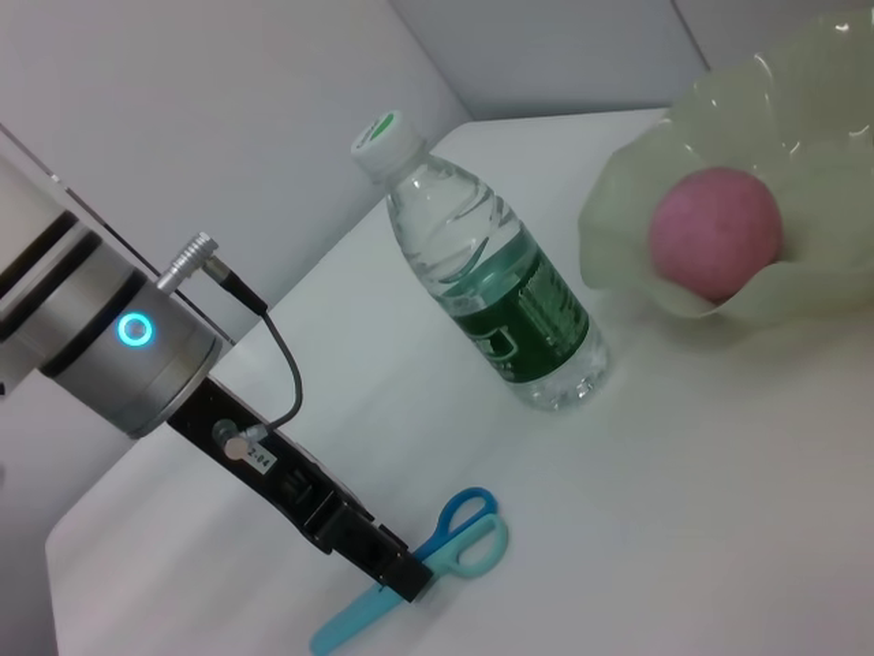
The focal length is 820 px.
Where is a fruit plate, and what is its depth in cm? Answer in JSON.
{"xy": [622, 205], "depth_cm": 47.6}
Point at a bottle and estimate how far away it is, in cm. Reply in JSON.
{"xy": [505, 302], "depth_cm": 40.7}
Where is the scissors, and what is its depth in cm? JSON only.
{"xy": [464, 535], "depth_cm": 41.7}
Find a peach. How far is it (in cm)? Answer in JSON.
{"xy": [713, 233], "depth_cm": 39.8}
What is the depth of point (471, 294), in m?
0.406
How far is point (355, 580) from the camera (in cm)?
45.5
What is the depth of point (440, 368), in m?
0.560
